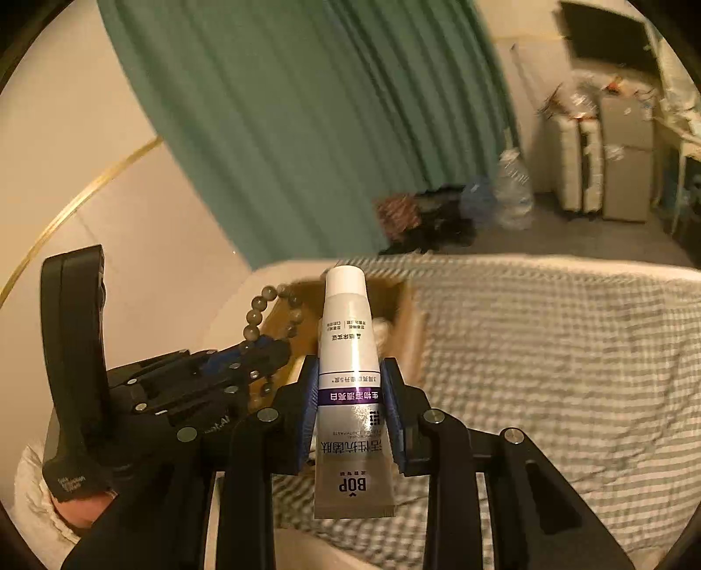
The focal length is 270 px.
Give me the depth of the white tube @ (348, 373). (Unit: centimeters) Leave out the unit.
10.7
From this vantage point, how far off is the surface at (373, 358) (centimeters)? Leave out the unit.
11.5
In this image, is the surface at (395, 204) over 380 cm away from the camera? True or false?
false
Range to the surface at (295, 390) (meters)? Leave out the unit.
0.092
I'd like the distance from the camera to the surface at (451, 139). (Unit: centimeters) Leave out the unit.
164.8
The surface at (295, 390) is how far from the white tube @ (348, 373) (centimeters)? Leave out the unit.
2.5
